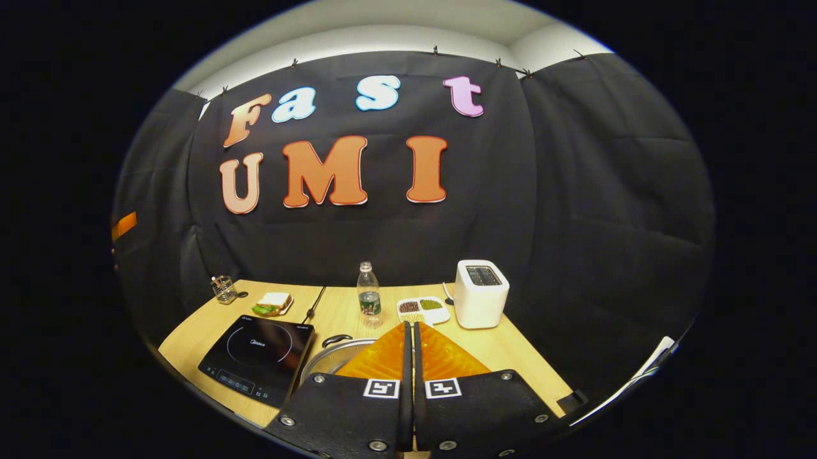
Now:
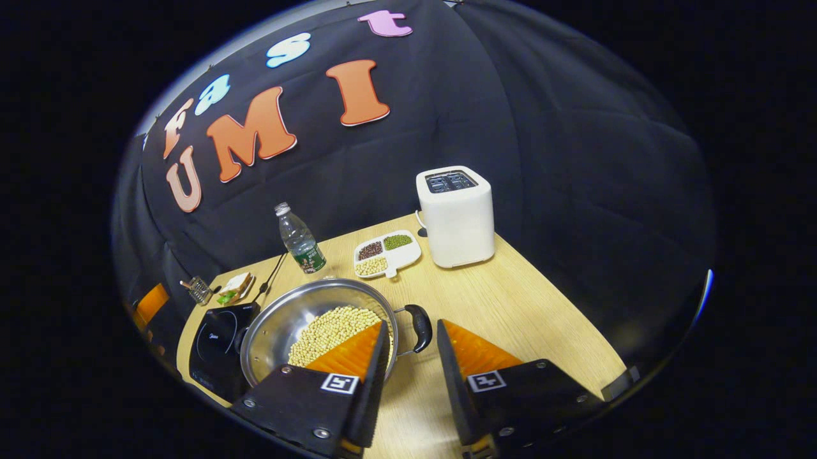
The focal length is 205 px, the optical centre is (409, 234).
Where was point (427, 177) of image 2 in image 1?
[467, 267]
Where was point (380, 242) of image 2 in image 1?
[417, 302]
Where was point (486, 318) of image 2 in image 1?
[488, 361]
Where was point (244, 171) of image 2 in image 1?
[310, 206]
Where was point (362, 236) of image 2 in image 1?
[400, 293]
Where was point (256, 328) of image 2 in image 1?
[325, 354]
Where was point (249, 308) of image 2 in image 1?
[304, 329]
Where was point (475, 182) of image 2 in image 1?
[499, 280]
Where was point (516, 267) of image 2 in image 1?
[511, 334]
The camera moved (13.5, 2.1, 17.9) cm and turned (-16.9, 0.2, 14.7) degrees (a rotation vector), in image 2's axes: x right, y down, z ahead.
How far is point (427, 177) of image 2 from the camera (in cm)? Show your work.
In image 1: (467, 267)
Lens distortion: too large to triangulate
Depth by eye ≈ 42.7 cm
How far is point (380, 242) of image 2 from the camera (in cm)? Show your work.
In image 1: (417, 302)
Lens distortion: too large to triangulate
Depth by eye ≈ 52.6 cm
